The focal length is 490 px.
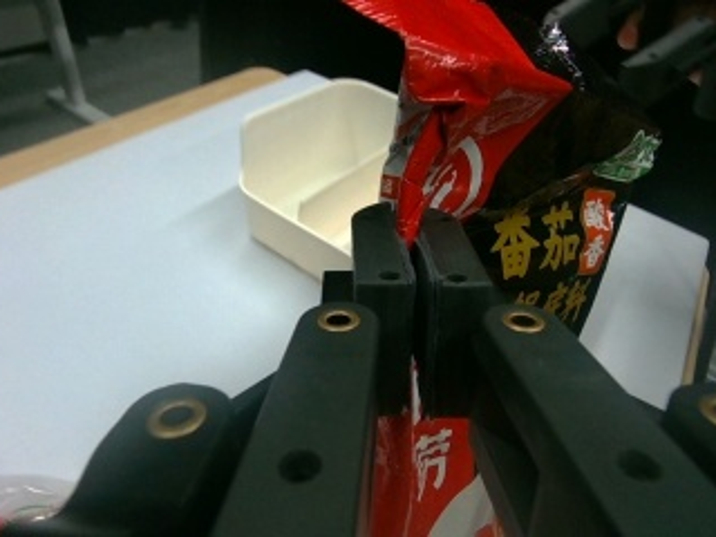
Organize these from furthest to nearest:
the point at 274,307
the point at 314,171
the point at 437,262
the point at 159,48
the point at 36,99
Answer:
1. the point at 159,48
2. the point at 36,99
3. the point at 314,171
4. the point at 274,307
5. the point at 437,262

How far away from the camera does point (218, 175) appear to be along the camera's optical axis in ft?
1.459

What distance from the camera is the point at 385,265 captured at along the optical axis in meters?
0.087

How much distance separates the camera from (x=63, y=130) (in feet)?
5.363

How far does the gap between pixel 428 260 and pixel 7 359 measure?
0.979 ft

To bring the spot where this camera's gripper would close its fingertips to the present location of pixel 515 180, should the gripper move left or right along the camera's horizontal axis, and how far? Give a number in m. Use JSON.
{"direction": "right", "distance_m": 0.027}

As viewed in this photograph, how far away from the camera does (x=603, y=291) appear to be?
1.295ft

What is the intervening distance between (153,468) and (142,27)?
8.782ft

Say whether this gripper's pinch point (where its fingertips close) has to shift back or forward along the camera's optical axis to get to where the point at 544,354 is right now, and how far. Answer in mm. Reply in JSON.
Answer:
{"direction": "back", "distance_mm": 47}

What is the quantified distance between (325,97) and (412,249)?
335 millimetres

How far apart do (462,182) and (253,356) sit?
229 millimetres

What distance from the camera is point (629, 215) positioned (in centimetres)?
48.5

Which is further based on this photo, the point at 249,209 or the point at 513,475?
the point at 249,209

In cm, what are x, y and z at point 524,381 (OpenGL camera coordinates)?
(2.1, -1.4, -6.0)

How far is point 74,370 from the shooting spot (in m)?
0.285

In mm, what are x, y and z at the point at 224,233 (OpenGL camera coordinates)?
(-106, 28, -388)

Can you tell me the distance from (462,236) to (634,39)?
0.236 m

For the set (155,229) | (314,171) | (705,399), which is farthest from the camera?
(314,171)

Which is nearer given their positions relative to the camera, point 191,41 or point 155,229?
point 155,229

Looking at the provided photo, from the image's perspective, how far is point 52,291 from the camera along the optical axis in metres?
0.324

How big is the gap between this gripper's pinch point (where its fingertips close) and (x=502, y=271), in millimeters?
29

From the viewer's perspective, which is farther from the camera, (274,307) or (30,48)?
(30,48)

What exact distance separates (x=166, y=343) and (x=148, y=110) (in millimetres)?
348

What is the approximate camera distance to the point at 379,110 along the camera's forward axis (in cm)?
41.0

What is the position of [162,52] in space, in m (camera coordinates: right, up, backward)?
(-0.879, 0.971, -2.180)

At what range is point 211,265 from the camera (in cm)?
36.1

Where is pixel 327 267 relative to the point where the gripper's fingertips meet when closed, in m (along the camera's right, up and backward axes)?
(-0.033, 0.007, -0.223)
